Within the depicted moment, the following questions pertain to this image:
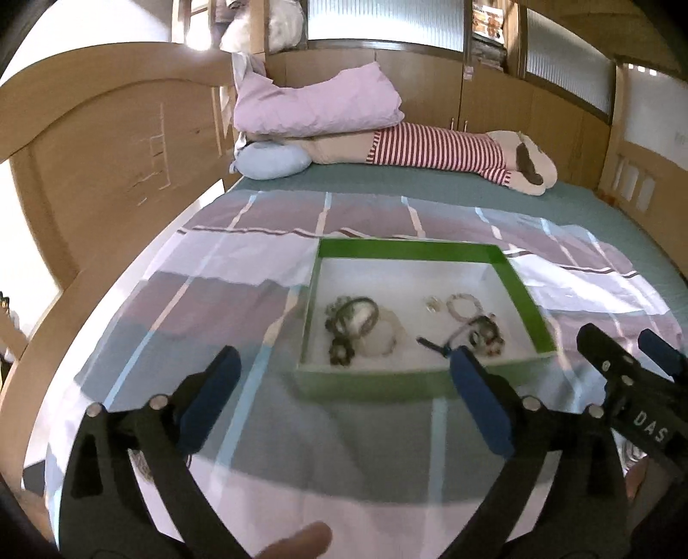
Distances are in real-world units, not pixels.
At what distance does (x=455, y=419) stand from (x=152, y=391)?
35.3 centimetres

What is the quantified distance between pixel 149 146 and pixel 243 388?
0.50m

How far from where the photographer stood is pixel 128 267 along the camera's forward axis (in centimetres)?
38.0

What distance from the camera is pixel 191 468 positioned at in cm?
17.7

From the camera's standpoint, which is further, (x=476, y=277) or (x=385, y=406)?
(x=476, y=277)

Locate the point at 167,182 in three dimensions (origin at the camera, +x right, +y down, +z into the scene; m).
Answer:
(-0.399, -0.204, 0.471)

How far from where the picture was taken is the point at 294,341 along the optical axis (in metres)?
0.31

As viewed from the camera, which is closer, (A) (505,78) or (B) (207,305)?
(B) (207,305)

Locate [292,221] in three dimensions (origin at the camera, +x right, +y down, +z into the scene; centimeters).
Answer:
(-10.9, -11.0, 54.3)

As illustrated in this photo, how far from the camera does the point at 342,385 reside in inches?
8.85

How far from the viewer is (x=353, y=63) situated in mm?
837

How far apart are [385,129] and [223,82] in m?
0.56

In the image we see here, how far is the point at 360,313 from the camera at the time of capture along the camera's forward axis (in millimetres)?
304

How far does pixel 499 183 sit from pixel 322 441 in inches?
37.59

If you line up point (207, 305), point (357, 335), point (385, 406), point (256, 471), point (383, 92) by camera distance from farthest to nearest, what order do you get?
point (383, 92) → point (207, 305) → point (357, 335) → point (385, 406) → point (256, 471)

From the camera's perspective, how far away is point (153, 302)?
1.167 ft

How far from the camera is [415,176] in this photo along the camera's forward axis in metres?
0.79

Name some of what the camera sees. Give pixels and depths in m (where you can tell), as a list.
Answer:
- blue cushion (275, 161): 0.728 m
- bead bracelet (465, 303)
- striped plush toy (438, 150): 0.827 m
- green box (522, 296): 0.289 m
- pink pillow (318, 102): 0.692 m
